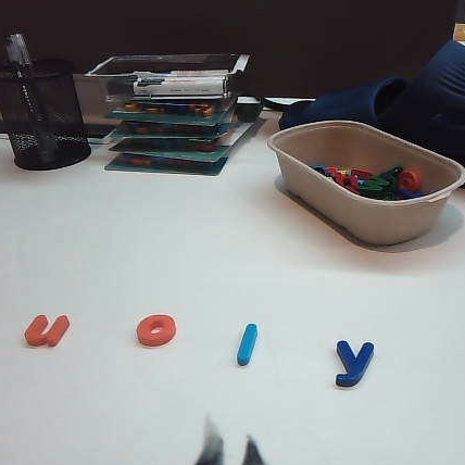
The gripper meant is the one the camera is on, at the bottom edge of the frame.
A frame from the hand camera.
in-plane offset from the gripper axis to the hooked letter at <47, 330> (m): 0.146 left, 0.128 down
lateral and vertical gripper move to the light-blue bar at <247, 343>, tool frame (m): 0.014 left, 0.122 down
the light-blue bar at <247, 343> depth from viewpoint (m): 0.305
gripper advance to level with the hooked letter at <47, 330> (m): 0.187
